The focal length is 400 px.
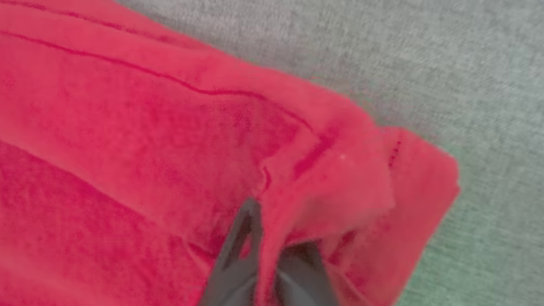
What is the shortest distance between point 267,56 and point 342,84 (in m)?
0.024

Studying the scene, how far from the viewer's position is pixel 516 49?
11.3 centimetres

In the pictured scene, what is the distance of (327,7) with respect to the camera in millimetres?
117

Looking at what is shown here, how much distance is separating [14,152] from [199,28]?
74 mm

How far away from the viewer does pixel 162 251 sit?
119mm

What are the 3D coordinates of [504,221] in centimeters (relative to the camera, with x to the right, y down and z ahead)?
(6.7, 2.0, 11.7)

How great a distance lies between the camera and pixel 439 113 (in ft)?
0.380

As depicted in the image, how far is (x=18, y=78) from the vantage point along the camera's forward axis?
0.380ft

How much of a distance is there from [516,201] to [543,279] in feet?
0.079

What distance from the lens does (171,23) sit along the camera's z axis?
12.2 centimetres

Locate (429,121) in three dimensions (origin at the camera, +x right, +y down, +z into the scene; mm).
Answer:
(46, -9, 116)

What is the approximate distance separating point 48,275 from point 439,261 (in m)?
0.123

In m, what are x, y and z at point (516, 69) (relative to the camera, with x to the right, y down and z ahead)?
(0.069, -0.024, 0.113)

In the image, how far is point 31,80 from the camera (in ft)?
0.379

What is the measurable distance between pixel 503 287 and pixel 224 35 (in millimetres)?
111

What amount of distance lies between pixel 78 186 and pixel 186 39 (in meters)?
0.059

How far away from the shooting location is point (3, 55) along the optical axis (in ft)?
0.382

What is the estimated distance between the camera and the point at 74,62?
0.374 ft
